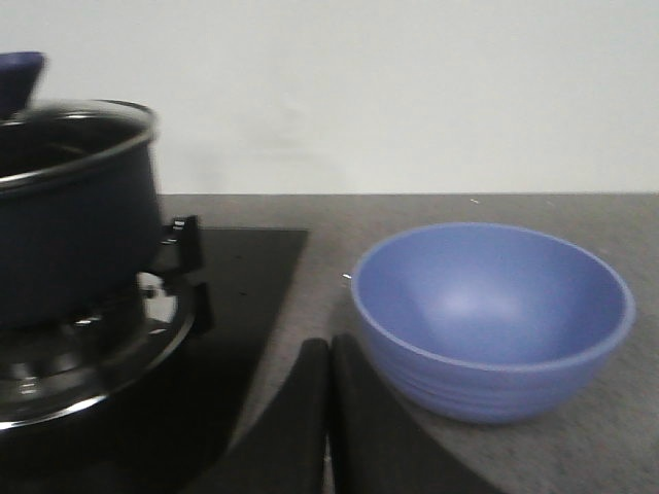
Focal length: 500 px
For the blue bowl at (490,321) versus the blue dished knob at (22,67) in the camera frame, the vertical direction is down.
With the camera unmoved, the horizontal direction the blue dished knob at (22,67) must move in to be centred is right.
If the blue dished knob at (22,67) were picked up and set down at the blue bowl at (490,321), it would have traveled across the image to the right.
